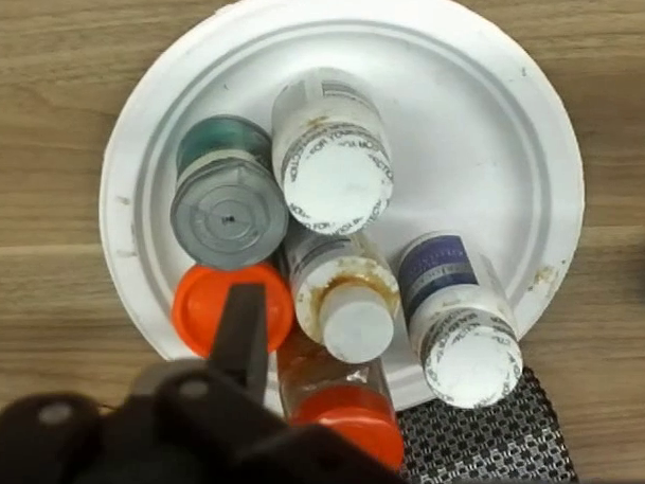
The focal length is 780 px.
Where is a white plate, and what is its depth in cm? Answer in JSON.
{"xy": [461, 91], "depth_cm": 34.7}
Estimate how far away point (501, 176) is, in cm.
36.8
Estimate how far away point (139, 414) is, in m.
0.116
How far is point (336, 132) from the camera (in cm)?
27.0
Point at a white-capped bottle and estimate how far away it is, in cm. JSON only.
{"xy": [457, 306], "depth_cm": 31.8}
